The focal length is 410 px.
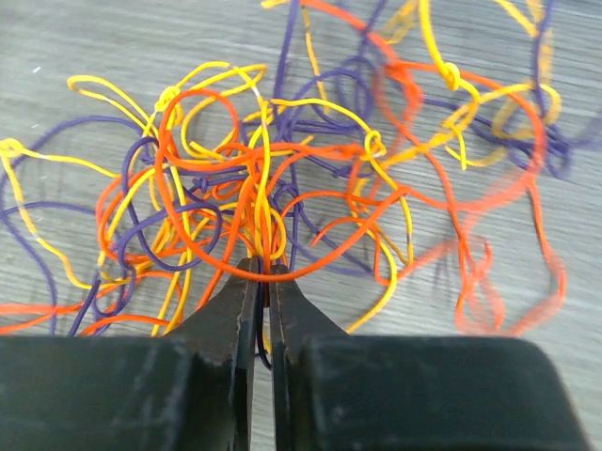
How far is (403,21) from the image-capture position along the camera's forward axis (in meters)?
0.19

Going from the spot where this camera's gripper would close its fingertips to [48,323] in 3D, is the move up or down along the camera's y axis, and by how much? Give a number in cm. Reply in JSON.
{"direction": "down", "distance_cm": 2.6}

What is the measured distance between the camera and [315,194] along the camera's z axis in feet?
0.59

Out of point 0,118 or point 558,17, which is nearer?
point 0,118

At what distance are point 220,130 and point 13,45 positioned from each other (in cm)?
10.2

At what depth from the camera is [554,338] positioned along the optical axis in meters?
0.19

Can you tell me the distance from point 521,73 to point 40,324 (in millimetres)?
242

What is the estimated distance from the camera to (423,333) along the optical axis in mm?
182

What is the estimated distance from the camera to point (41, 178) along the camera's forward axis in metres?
0.17

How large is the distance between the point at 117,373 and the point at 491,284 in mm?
183

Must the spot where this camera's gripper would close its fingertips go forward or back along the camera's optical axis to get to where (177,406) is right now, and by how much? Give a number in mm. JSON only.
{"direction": "back", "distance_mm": 114}

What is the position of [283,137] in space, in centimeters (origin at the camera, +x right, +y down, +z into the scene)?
(-0.8, -3.8, 17.7)

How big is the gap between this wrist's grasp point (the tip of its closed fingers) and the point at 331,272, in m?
0.04

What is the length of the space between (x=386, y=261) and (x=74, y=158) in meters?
0.15

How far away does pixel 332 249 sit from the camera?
180 millimetres

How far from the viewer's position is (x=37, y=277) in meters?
0.17

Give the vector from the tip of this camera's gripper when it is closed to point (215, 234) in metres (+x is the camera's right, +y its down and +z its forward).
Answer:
(-0.021, -0.014, 0.018)

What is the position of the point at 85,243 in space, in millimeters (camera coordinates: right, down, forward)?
(-95, 8, 173)

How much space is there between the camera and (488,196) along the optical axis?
0.19m

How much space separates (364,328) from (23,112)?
180 millimetres

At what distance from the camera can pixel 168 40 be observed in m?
0.18

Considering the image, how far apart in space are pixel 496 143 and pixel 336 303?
10.2 cm

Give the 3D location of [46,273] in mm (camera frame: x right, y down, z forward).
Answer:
(-112, 21, 171)
